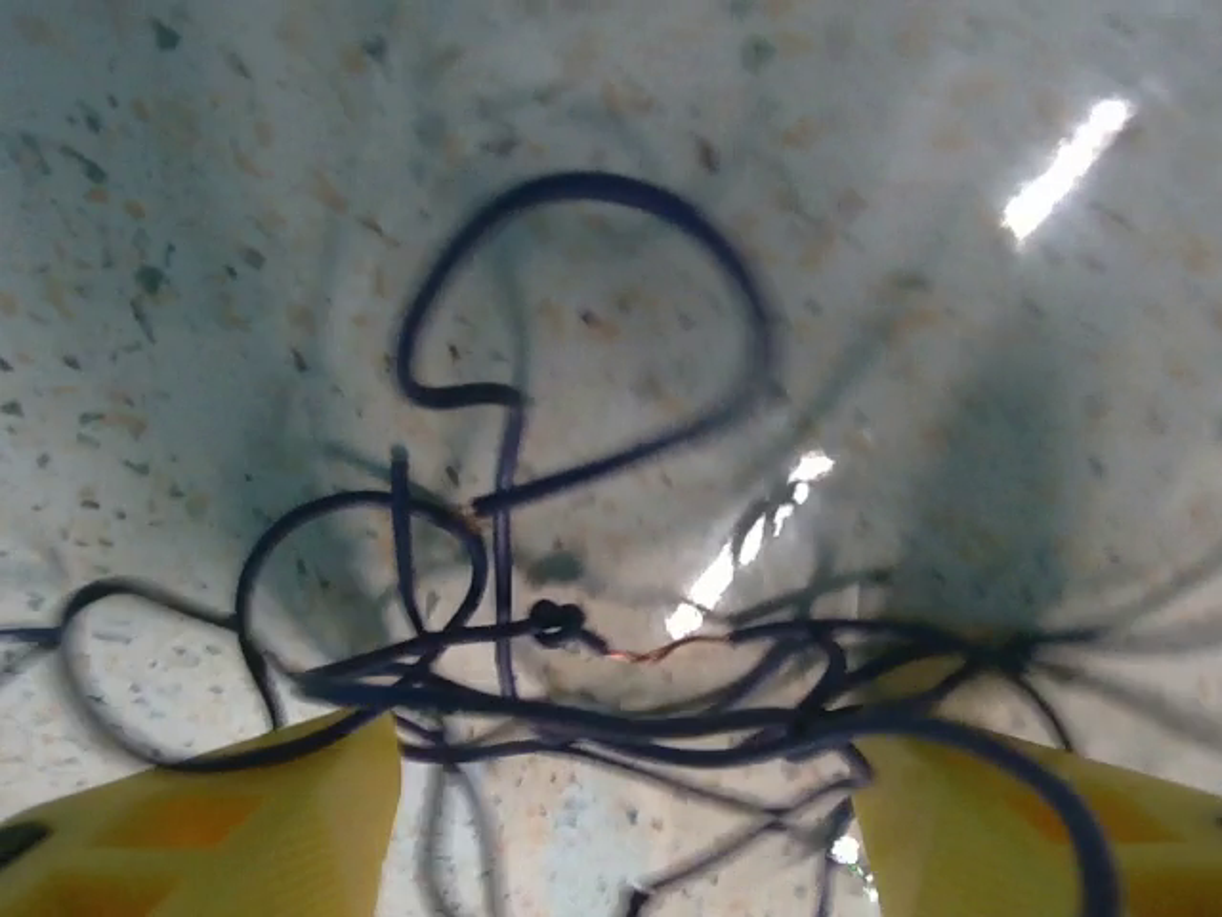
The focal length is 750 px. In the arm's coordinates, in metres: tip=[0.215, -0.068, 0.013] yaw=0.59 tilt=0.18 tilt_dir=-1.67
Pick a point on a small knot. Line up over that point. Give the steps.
Small knot: at (558, 621)
Where the gripper would land: (630, 699)
Offset right in the image ≈ -0.009 m
Offset up in the image ≈ 0.014 m
Image right, in the arm's axes = (cos(yaw), sin(yaw)) = (cos(0.59), sin(0.59)) = (0.831, 0.556)
Image up, in the arm's axes = (-sin(yaw), cos(yaw)) = (-0.556, 0.831)
Move = offset right * image right + offset up * image up = -0.009 * (0.831, 0.556) + 0.014 * (-0.556, 0.831) = (-0.015, 0.007) m
Goal = tip + move = (0.215, -0.068) + (-0.015, 0.007) = (0.200, -0.061) m
Length of the move = sqrt((-0.015)^2 + 0.007^2) = 0.017 m
Lined up to begin with (within 0.02 m)? 0.017 < 0.02, so yes
